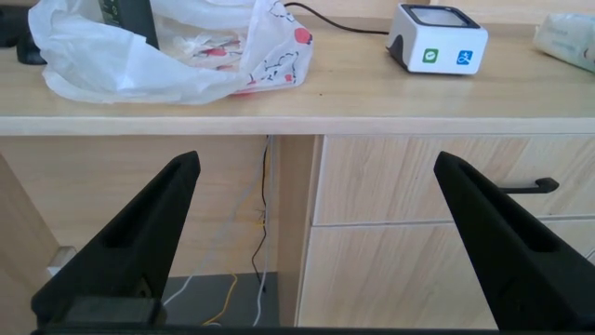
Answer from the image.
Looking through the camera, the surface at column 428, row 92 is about 34.6 cm away.
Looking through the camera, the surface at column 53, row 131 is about 28.4 cm away.
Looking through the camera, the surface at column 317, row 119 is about 28.9 cm away.
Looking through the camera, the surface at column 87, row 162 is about 81.9 cm away.
